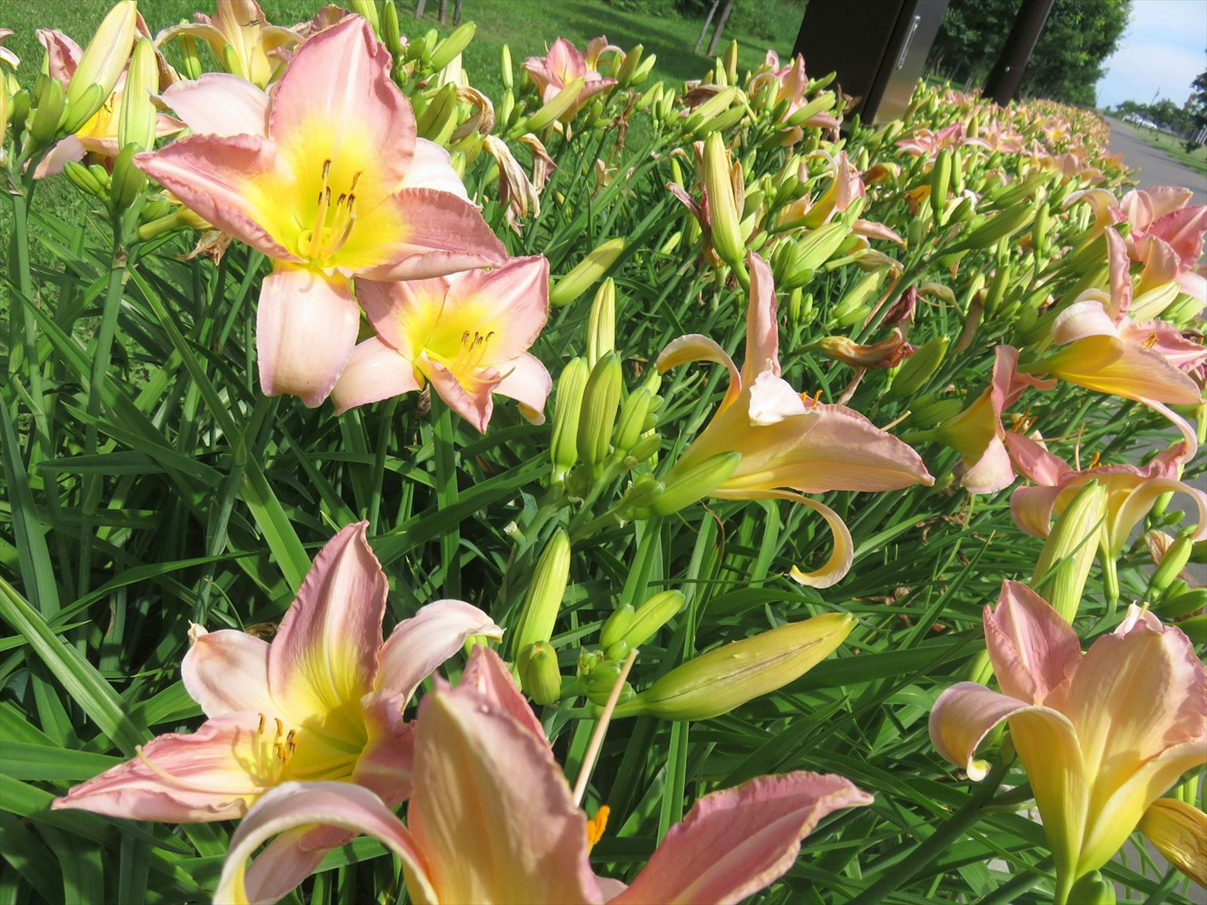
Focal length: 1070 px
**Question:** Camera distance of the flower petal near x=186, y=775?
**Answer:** 282mm

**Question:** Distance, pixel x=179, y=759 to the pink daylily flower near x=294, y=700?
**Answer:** 39mm

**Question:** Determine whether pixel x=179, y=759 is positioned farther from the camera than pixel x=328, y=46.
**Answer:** no

